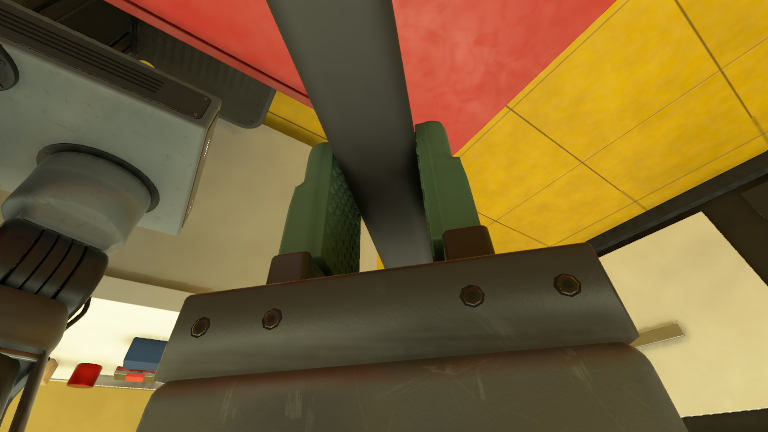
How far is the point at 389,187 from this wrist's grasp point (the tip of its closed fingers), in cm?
1.5

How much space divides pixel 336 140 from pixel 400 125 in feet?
0.070

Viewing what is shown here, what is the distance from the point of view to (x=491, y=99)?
0.434m

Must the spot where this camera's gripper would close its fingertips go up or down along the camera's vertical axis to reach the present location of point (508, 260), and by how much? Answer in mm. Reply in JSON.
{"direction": "down", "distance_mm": 29}

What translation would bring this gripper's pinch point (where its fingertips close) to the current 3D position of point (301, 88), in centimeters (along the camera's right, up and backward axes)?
(-11.1, 15.1, -28.4)

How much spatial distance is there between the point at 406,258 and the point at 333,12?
11.3 centimetres

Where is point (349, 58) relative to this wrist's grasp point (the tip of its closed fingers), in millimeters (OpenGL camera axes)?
(-9, 21, 50)

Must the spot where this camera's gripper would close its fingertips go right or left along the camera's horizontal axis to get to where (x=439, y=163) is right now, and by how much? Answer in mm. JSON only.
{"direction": "right", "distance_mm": 17}

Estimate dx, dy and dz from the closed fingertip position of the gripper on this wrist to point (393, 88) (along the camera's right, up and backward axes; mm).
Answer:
(3, 16, 42)

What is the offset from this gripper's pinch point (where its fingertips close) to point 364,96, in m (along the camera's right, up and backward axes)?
(-0.006, 0.014, 0.041)

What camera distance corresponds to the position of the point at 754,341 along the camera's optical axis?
53.32 inches

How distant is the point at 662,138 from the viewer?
143.0cm

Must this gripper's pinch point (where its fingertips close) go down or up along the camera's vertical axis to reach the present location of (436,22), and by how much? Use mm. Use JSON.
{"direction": "up", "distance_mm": 203}

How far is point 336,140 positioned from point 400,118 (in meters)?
0.022

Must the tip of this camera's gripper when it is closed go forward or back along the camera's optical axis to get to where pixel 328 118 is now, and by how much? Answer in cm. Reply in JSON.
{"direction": "back", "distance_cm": 3.5}

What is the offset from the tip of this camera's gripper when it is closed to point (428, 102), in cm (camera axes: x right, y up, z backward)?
(6.2, 14.0, -30.5)

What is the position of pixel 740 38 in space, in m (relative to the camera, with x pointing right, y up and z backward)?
(1.266, 0.630, -1.096)

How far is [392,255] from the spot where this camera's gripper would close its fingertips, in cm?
4.8

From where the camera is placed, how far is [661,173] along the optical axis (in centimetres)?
160.6

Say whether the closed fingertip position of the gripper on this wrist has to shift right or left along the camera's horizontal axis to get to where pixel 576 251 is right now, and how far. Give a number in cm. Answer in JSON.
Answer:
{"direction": "right", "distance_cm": 3.9}
